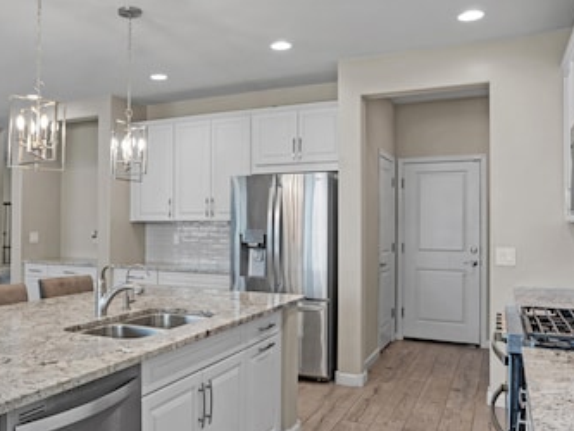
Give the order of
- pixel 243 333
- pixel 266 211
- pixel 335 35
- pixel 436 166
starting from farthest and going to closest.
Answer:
1. pixel 436 166
2. pixel 266 211
3. pixel 335 35
4. pixel 243 333

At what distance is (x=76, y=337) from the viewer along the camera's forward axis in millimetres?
2074

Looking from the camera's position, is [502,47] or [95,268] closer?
[502,47]

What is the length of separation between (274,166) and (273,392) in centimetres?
247

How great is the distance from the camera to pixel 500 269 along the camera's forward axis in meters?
4.14

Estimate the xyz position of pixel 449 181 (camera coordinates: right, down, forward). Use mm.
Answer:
(1695, -355, 6222)

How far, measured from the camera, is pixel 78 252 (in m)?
6.49

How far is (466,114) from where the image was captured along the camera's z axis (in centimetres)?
610

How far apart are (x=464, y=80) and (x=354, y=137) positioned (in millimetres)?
887

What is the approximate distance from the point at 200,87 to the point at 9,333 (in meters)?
3.74

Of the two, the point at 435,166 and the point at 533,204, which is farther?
the point at 435,166

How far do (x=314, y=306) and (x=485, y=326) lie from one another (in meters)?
2.33

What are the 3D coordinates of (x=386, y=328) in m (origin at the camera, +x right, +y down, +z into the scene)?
(1.02, 1.19, 5.99)

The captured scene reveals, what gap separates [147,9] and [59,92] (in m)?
2.53

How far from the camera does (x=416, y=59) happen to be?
441 cm

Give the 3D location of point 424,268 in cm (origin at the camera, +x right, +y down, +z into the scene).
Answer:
(148, 59, 635)

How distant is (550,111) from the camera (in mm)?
4068

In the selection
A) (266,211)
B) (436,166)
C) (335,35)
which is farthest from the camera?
(436,166)

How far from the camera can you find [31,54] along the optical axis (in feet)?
13.9

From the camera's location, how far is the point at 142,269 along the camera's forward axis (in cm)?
534

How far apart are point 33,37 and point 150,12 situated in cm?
104

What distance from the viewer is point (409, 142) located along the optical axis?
249 inches

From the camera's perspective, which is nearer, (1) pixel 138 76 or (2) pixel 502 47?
(2) pixel 502 47
